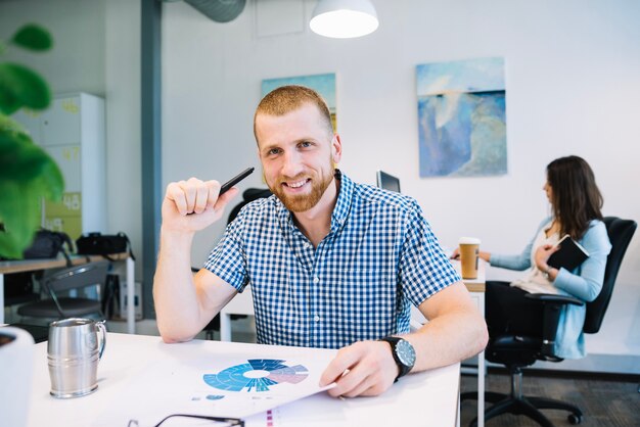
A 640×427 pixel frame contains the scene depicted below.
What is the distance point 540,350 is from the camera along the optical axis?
2389mm

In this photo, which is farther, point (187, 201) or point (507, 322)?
point (507, 322)

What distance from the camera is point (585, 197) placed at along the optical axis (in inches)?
101

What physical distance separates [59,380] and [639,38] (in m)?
3.79

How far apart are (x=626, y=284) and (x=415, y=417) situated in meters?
3.13

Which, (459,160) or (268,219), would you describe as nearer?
(268,219)

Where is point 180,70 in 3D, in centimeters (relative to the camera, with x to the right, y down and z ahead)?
(-121, -124, 418)

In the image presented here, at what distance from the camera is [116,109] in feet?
14.5

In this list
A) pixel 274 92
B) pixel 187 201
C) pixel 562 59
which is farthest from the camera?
pixel 562 59

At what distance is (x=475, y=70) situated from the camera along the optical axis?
135 inches

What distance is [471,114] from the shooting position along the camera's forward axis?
3.44 meters

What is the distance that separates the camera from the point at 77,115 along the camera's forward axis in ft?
13.9

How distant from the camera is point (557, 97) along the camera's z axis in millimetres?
3328

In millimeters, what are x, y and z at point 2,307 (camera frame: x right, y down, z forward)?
(-1935, 577, 2930)

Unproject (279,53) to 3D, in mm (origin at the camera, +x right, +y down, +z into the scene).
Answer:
(-328, -1300, 3904)

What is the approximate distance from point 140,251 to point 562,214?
340cm

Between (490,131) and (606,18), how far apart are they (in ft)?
3.44

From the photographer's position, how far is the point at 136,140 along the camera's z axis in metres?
4.33

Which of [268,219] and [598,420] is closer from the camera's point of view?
[268,219]

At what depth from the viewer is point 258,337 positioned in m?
1.38

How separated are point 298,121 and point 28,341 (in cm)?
89

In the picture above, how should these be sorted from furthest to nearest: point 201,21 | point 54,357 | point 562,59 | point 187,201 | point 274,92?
point 201,21 > point 562,59 > point 274,92 > point 187,201 > point 54,357

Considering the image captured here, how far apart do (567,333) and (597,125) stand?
164 cm
